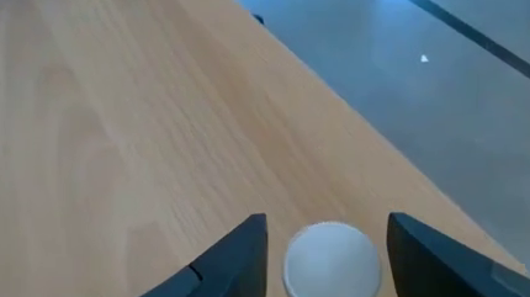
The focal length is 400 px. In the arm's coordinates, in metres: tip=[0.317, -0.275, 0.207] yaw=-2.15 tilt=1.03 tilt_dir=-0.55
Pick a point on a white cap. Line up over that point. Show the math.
White cap: at (330, 264)
Where the gripper would land: (335, 228)
Gap right in the image ≈ -0.001 m
Gap up in the image ≈ -0.011 m
Image right, in the arm's axes = (cos(yaw), sin(yaw)) = (cos(-2.15), sin(-2.15)) = (-0.547, -0.837)
Image up, in the arm's axes = (-sin(yaw), cos(yaw)) = (0.837, -0.547)
Move = gap right × image right + gap up × image up = -0.001 × (-0.547, -0.837) + (-0.011) × (0.837, -0.547) = (-0.009, 0.007) m
New position = tip + move = (0.317, -0.275) + (-0.009, 0.007) = (0.308, -0.268) m
Length of the move = √((-0.009)² + 0.007²) = 0.011 m
Already lined up (within 0.02 m)? 0.011 < 0.02, so yes
